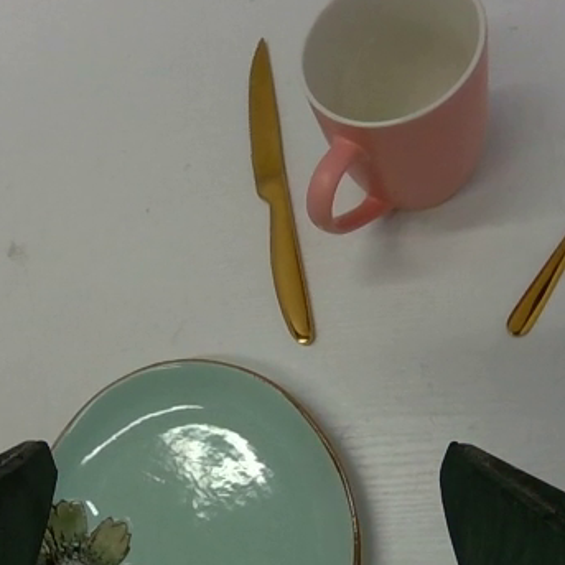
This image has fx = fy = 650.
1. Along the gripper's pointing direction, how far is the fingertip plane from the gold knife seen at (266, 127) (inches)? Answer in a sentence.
The forward offset of the gold knife seen at (266, 127) from the gripper's fingertips along the tool axis is 11.8 inches.
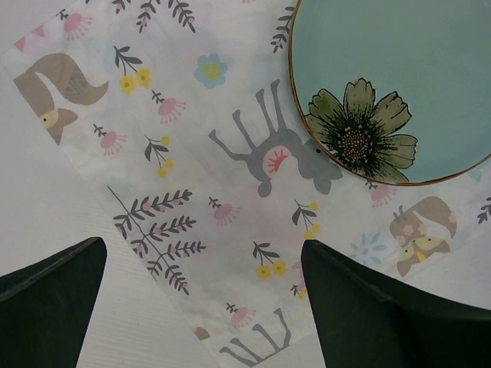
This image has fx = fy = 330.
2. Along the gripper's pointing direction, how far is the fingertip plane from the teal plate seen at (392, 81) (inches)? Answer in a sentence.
The forward offset of the teal plate seen at (392, 81) from the gripper's fingertips along the tool axis is 6.5 inches.
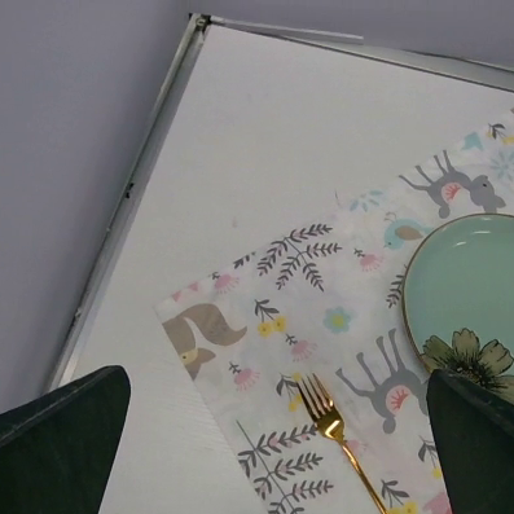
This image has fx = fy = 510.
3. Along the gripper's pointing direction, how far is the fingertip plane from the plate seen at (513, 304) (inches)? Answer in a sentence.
The forward offset of the plate seen at (513, 304) from the gripper's fingertips along the tool axis is 9.3 inches.
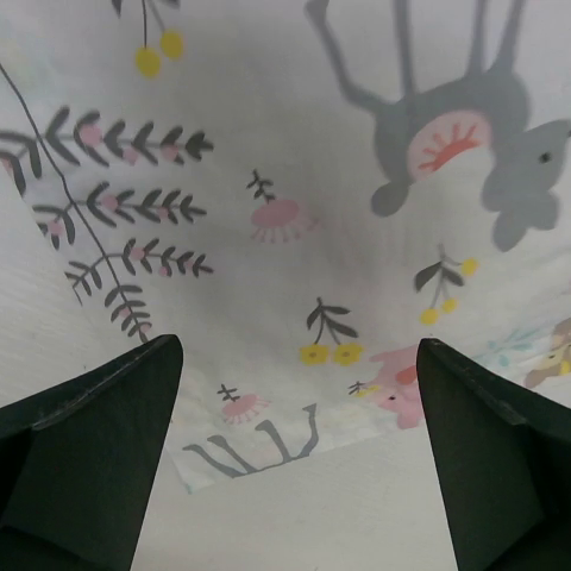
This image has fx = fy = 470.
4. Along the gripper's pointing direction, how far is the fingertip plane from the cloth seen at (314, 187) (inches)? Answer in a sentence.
The forward offset of the cloth seen at (314, 187) from the gripper's fingertips along the tool axis is 2.4 inches.
